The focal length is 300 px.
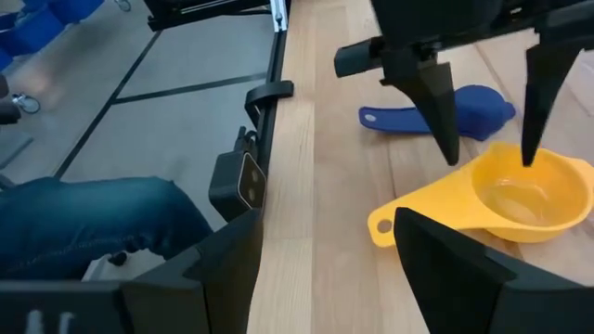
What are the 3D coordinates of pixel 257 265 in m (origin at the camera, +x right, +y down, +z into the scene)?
(-0.013, 0.031, 0.098)

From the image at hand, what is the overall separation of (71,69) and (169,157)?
1982mm

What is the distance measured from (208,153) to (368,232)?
1396mm

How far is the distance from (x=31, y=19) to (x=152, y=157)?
2185 mm

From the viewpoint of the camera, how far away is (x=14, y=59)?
105.00 inches

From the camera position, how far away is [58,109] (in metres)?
2.26

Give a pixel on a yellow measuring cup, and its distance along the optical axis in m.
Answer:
(520, 200), 0.210 m

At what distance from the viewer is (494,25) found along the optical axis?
0.16 meters

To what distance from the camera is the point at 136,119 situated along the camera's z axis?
1.90 meters

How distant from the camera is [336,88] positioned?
0.34 meters

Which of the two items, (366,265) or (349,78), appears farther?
(349,78)

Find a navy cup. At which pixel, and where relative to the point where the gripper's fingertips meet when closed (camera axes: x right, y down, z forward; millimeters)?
(464, 110), offset (130, -68, 145)

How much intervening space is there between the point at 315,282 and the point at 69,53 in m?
3.80

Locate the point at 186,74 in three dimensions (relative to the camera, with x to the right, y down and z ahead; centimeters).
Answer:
(-79.5, -66.5, 210.6)

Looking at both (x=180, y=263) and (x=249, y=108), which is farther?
(x=249, y=108)

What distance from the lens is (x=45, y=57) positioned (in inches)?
119.44

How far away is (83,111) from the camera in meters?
2.15

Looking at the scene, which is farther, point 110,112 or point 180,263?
point 110,112

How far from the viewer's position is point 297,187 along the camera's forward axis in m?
0.27
